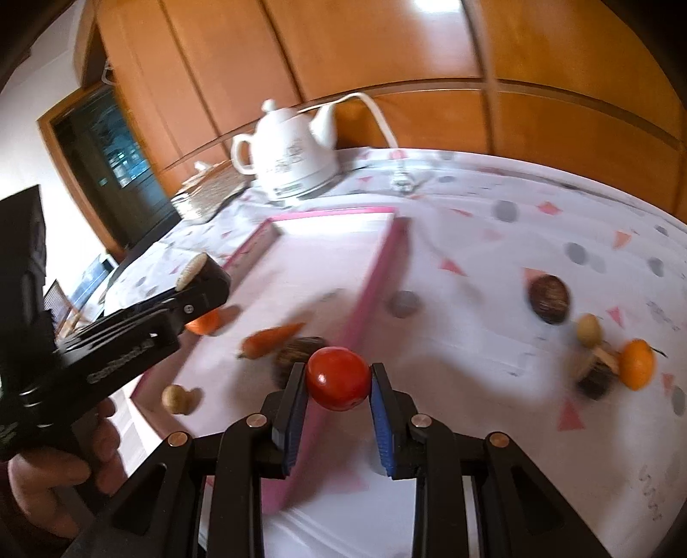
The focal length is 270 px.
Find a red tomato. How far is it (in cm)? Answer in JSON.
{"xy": [338, 379], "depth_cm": 10.5}
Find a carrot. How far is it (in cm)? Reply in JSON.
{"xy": [270, 339], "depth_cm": 21.4}
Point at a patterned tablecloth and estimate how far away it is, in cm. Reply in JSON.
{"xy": [494, 386], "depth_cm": 14.8}
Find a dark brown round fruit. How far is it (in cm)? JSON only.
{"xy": [548, 298], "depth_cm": 15.8}
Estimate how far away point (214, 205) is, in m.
0.568
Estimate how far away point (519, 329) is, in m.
0.169
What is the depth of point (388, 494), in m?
0.122
